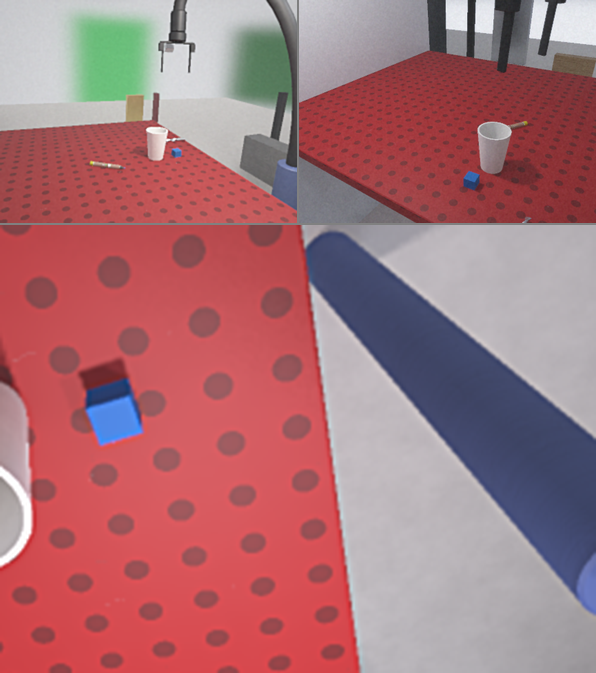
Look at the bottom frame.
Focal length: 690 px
Between the block @ (113,410) and pixel (137,295), what's the distance?

Around 64 mm.

I want to know how far pixel (472,322) is from pixel (17,532).

Straight line: 1094 mm.

How far back from the lens is pixel (29,391)?

The depth is 379 mm.

depth from camera for the block @ (113,410)

374 mm or so.

